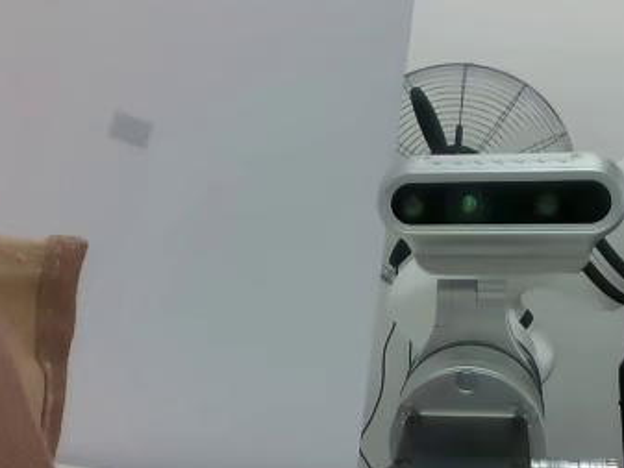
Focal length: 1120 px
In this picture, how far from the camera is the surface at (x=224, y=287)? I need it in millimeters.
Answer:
Around 869 mm.
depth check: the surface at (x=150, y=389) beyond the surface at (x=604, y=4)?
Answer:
Nope.
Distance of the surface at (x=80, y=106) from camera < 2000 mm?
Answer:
Yep.
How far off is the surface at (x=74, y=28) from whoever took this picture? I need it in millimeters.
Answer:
Around 858 mm.
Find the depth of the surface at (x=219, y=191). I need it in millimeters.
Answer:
Around 863 mm.
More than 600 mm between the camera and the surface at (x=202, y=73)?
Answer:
Yep.
